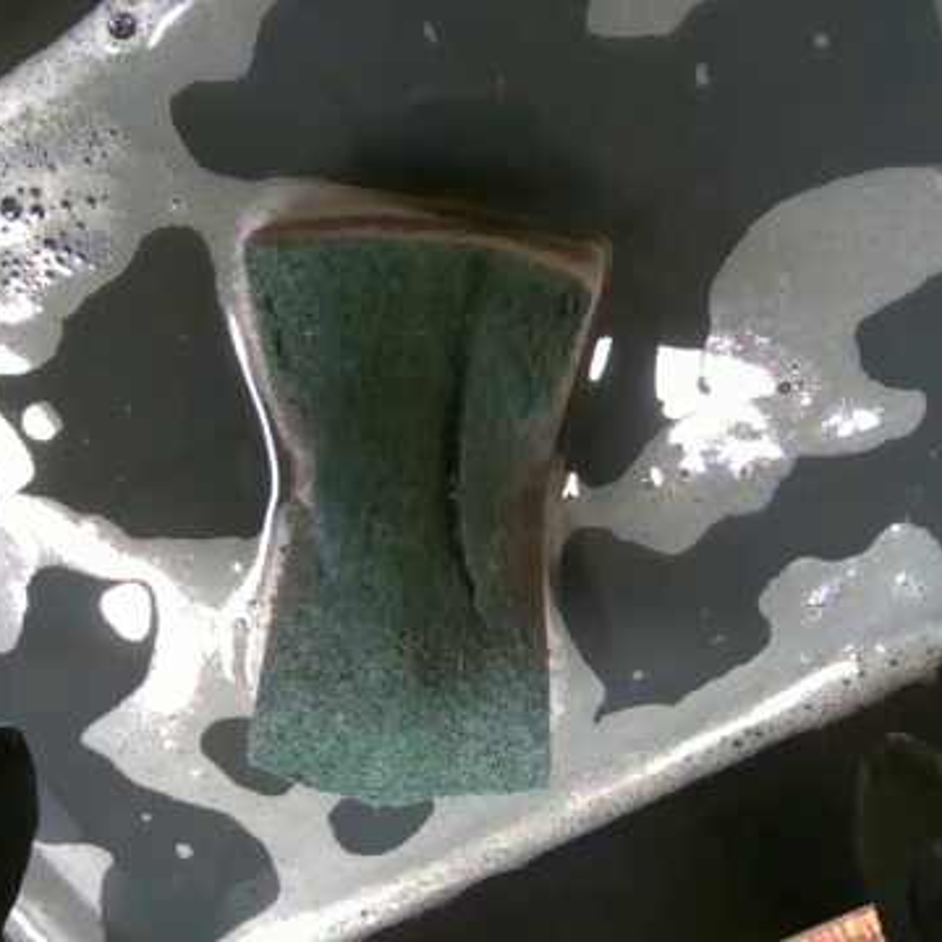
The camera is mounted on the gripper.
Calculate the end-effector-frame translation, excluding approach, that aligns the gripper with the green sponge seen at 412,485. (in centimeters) 0.4 cm to the left, 1.6 cm up.
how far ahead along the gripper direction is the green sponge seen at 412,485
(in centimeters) 4.0 cm.
